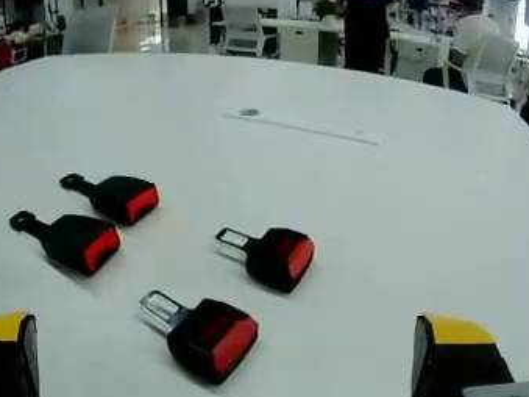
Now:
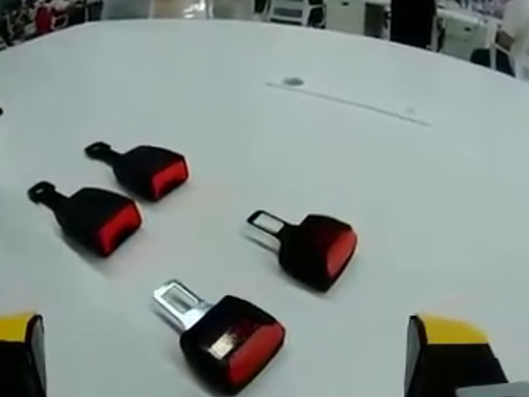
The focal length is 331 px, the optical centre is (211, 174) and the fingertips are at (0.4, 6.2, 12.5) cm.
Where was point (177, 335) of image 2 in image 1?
[162, 337]
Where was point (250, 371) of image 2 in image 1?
[232, 361]
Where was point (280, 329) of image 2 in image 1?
[253, 324]
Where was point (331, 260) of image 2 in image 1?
[292, 265]
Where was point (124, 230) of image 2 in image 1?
[105, 251]
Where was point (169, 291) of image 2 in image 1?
[152, 301]
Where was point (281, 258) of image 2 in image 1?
[248, 267]
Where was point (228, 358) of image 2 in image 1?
[211, 350]
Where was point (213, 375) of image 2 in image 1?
[197, 368]
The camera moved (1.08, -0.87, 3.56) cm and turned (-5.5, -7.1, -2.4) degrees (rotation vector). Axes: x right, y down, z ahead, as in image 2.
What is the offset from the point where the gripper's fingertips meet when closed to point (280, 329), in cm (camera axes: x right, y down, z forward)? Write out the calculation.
Match in image 1: (253, 324)
Lens distortion: significant, but it mostly cancels in the depth
With the camera's turn undone = (253, 324) rotated by (5.5, 7.1, 2.4) degrees = (287, 292)
Shift in y = 292 - 329 = -37 px
Pixels from centre = 292 - 174 = 118 px
Depth = (focal length * move down - pixels from centre * move ahead) / shift = (331 * (-0.87) - 118 * 3.56) / (-37) = (-287.97 - 420.08) / (-37) = -708.05 / (-37) = 19.1 cm
Right of the camera ≈ 4.4 cm
Down from the camera ≈ 9.8 cm
Offset = (right, down, depth) - fingertips = (4.4, 9.8, 19.1) - (0.4, 6.2, 12.5) = (4.0, 3.6, 6.6) cm
If I closed now, would that point be between the fingertips? no
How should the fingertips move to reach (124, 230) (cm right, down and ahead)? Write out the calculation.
Match in image 1: (105, 251)
Lens distortion: too large to triangulate
Depth ≈ 27.5 cm
Right of the camera ≈ -7.6 cm
Down from the camera ≈ 4.8 cm
Offset = (right, down, depth) - fingertips = (-7.6, 4.8, 27.5) - (0.4, 6.2, 12.5) = (-8.0, -1.4, 15.0) cm
If I closed now, would that point be between the fingertips? no
